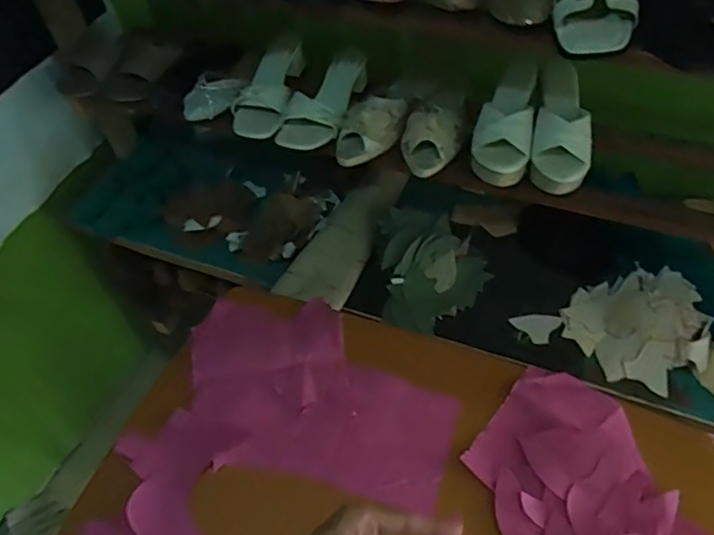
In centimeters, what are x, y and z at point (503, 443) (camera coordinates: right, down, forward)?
(18.6, 22.4, 75.0)

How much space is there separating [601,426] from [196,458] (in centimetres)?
52.0

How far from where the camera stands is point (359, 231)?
1073 mm

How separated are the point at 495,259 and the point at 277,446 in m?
0.52

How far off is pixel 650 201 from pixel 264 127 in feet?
2.44

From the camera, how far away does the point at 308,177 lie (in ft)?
3.91

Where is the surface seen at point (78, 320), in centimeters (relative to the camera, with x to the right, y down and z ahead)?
(-58.8, 11.1, 124.0)

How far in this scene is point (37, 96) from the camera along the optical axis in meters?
1.10

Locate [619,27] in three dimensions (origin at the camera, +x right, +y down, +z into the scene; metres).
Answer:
(0.291, -0.266, 0.652)

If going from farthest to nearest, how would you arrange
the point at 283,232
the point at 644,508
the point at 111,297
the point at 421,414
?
1. the point at 111,297
2. the point at 283,232
3. the point at 421,414
4. the point at 644,508

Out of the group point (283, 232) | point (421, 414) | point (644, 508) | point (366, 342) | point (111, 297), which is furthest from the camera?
point (111, 297)

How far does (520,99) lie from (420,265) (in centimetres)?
30.8

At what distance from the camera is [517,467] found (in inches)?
28.81

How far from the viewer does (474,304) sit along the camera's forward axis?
997 millimetres

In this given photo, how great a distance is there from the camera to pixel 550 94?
87.6cm

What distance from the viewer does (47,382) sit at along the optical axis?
128.5 cm

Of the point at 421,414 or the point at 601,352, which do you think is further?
the point at 601,352

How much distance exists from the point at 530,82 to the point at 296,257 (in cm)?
48.3

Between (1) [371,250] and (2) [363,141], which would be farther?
(1) [371,250]

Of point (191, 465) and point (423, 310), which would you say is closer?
point (191, 465)

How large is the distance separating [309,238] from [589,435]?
0.56 m

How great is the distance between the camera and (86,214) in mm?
1194

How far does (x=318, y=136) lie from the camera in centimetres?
93.9
